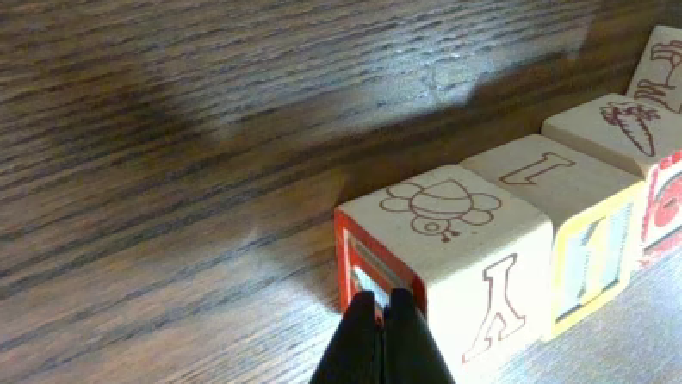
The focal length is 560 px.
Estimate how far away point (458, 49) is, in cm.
11.8
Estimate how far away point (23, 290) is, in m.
0.083
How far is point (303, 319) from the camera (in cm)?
11.7
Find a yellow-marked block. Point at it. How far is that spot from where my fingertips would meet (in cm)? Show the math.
Where the fingertips would meet: pixel (381, 319), depth ~ 9.5 cm
Yellow-marked block: pixel (589, 197), depth ~ 11.3 cm
Forward = object depth - fingertip depth = 11.3 - 9.5 = 1.8 cm
Right of the fingertips ~ 4.2 cm
Down from the fingertips ~ -1.8 cm
Straight-line distance = sqrt(forward**2 + right**2 + down**2) = sqrt(1.8**2 + 4.2**2 + (-1.8)**2) = 4.9 cm
